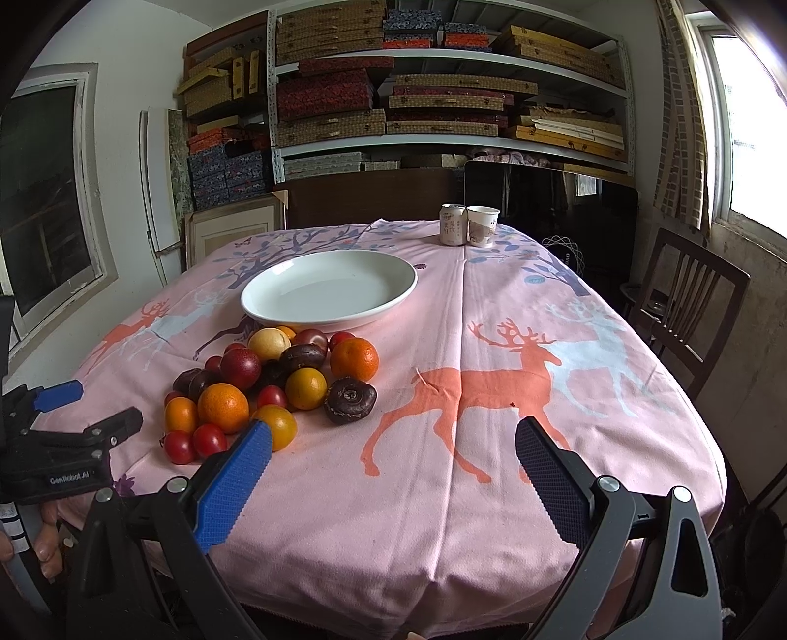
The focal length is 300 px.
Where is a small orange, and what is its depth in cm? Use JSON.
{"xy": [356, 358], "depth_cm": 26.9}
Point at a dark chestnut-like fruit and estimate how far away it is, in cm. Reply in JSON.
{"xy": [350, 399], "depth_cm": 24.6}
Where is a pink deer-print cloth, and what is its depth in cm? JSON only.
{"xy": [406, 518], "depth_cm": 16.0}
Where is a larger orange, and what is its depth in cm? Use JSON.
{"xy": [222, 405], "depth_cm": 21.2}
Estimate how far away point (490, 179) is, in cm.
117.5
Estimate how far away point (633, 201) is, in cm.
108.3
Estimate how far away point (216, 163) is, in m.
1.297
